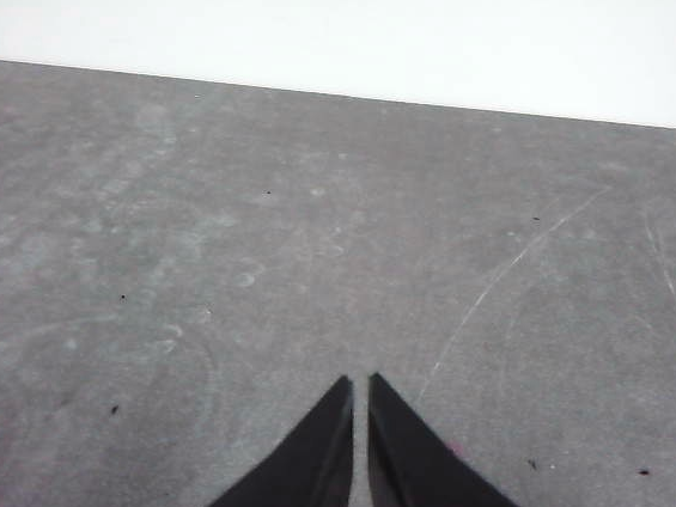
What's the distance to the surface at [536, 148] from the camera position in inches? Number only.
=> 23.3
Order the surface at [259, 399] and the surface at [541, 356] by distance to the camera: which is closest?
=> surface at [259, 399]
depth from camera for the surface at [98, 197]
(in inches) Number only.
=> 16.7
